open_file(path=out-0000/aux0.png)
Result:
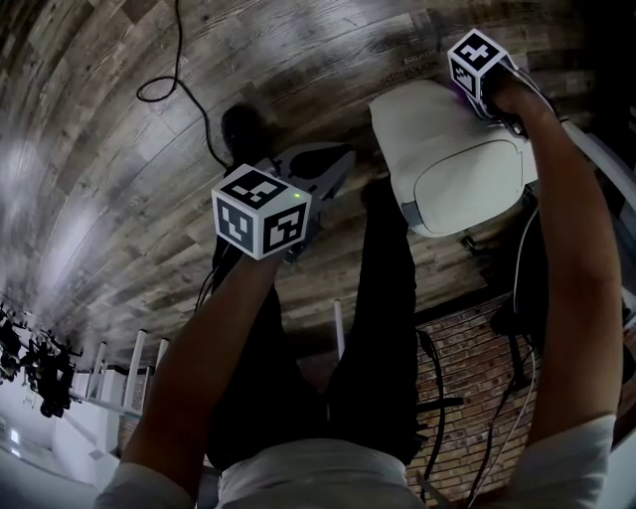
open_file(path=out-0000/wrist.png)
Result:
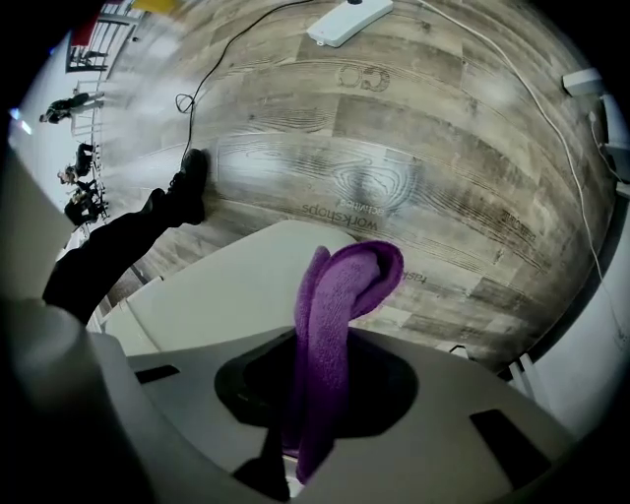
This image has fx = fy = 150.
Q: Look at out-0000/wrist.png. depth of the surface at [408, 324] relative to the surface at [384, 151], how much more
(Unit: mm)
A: about 186 mm
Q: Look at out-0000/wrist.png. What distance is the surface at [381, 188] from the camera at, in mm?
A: about 292 mm
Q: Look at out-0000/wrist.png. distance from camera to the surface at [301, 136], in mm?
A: about 287 mm
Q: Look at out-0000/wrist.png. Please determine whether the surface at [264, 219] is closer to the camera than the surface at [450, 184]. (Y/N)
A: N
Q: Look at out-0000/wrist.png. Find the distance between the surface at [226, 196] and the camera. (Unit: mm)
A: about 419 mm
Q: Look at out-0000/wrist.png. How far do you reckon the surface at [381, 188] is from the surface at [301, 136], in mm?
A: about 216 mm
